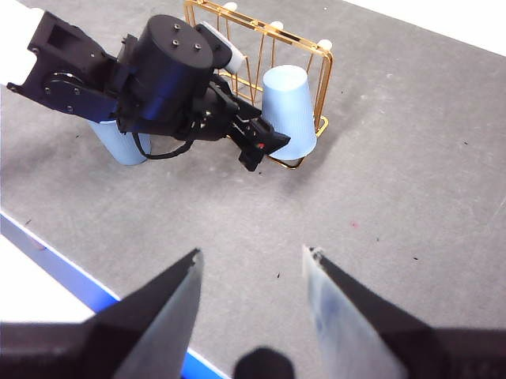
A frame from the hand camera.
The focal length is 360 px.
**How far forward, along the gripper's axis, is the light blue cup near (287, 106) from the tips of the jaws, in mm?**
Around 345 mm forward.

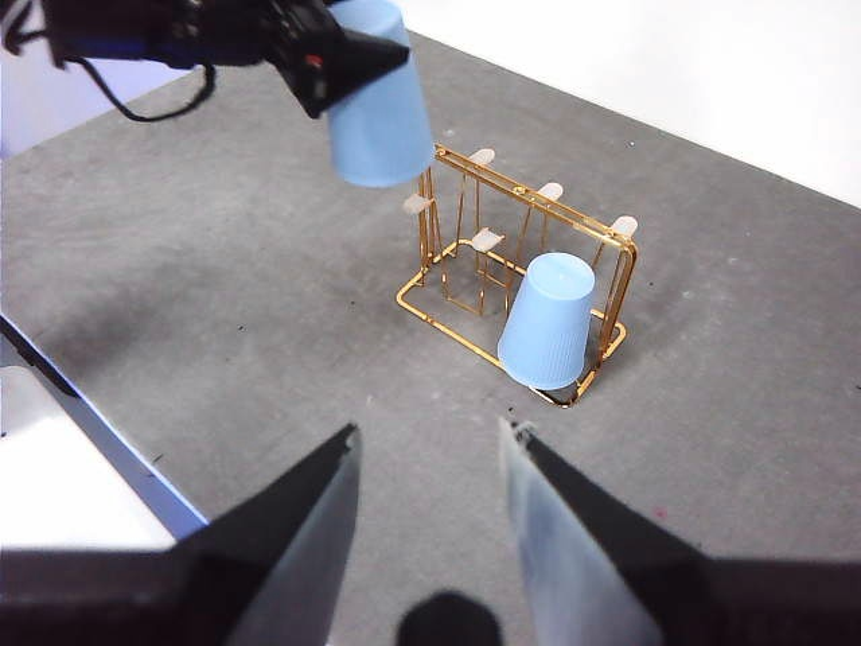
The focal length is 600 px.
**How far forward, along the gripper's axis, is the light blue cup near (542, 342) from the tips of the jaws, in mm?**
Around 363 mm forward.

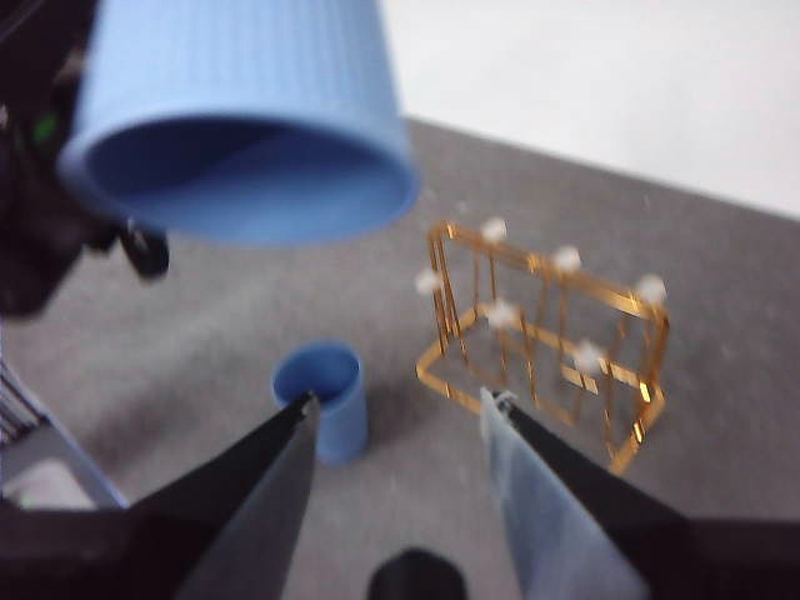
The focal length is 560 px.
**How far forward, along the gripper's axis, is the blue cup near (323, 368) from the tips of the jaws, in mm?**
Around 378 mm forward.

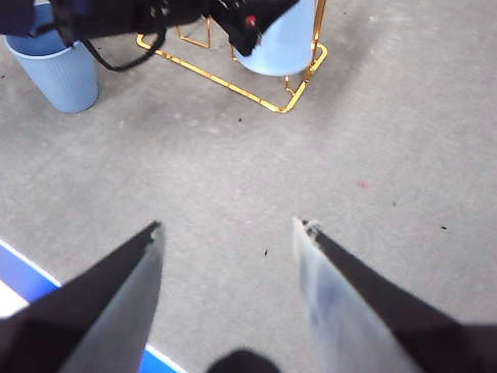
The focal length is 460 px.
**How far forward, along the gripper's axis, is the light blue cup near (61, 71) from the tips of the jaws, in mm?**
Around 363 mm forward.

